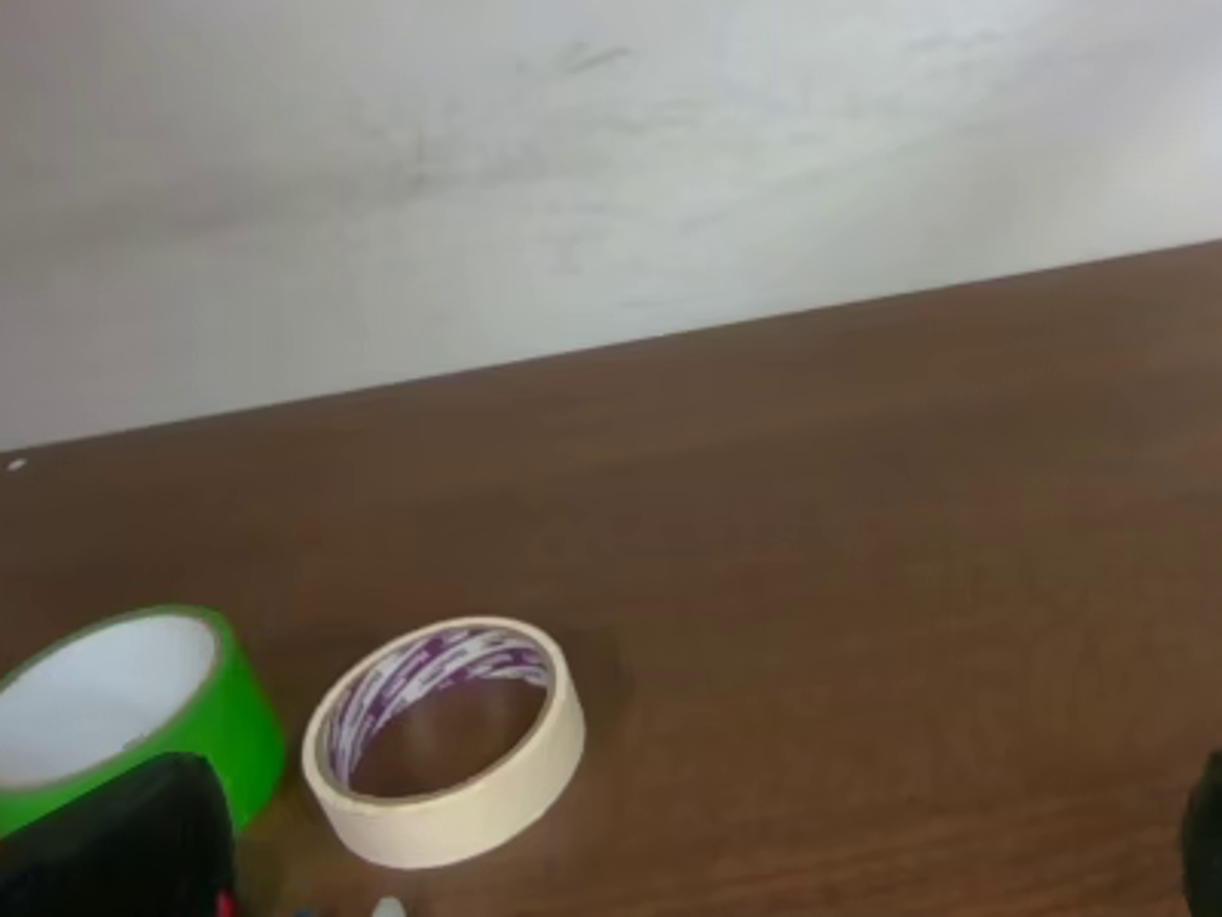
I want the one farther from the camera, the green tape roll at (139, 689) or the whitish tape roll at (429, 829). Return JSON.
Answer:
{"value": "green tape roll"}
The whitish tape roll at (429, 829) — how wide is it in reality, in mm? Return JSON.
Answer:
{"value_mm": 84}
